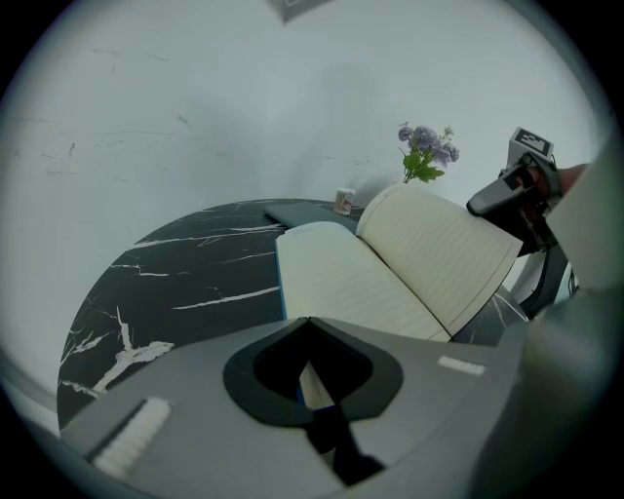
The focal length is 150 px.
Find a marble counter. Give the pixel, then the depth in m. <184, 293>, 0.124 m
